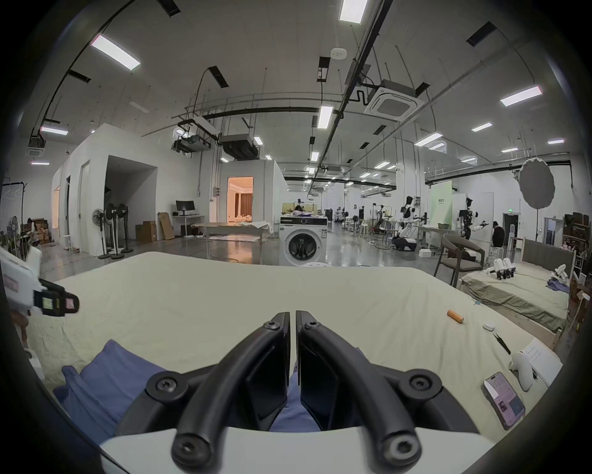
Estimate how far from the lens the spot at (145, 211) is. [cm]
425.4cm
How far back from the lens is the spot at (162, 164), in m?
4.317m
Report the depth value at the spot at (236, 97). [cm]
487.6cm
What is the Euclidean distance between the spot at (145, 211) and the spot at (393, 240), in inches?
303.2in
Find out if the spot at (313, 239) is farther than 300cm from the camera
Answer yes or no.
No
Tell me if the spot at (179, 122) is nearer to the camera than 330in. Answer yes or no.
Yes
